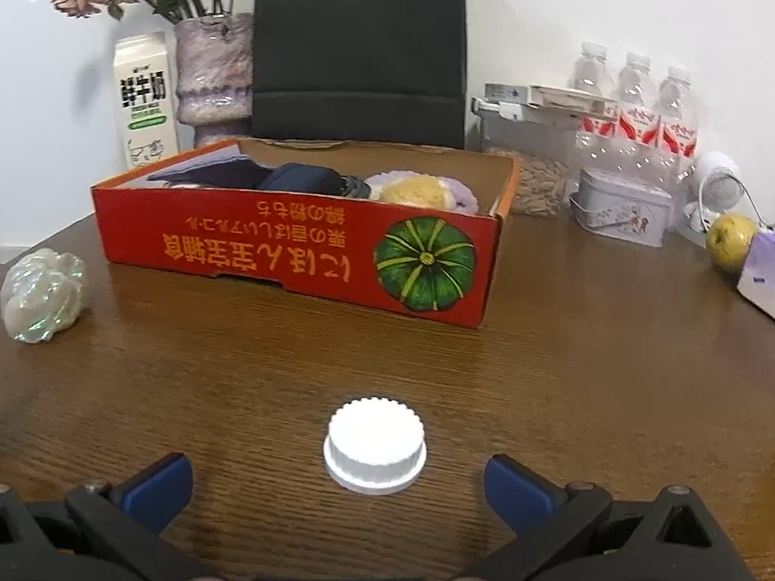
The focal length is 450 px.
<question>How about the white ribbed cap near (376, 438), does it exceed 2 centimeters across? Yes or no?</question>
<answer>yes</answer>
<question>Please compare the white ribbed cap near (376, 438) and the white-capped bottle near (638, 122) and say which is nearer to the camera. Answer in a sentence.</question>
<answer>That would be the white ribbed cap.</answer>
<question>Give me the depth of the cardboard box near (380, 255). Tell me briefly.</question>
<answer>About 25.6 centimeters.</answer>
